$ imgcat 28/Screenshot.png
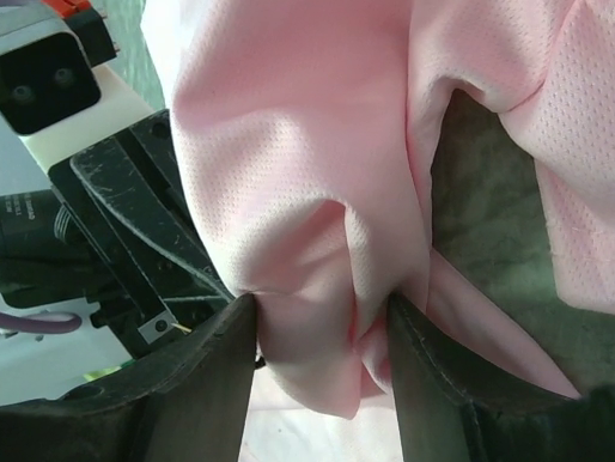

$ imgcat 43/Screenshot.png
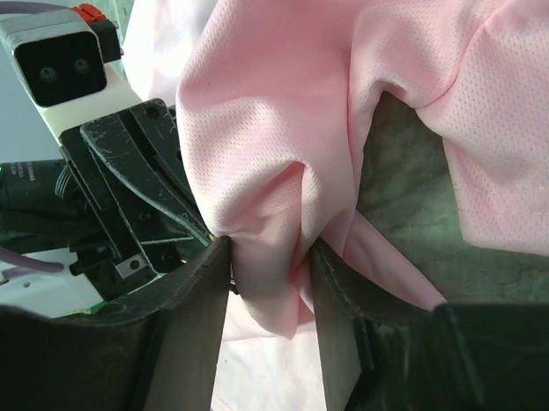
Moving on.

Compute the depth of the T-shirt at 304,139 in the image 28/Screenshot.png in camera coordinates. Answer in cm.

11.3 centimetres, roughly.

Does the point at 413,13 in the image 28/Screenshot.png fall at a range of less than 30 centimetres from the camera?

Yep.

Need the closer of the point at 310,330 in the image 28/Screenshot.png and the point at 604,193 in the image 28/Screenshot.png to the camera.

It's the point at 604,193 in the image 28/Screenshot.png.

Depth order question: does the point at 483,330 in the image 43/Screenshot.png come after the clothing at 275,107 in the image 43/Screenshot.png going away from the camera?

Nope.

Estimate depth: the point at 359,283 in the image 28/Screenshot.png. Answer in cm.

The point at 359,283 in the image 28/Screenshot.png sits about 12.8 centimetres away.

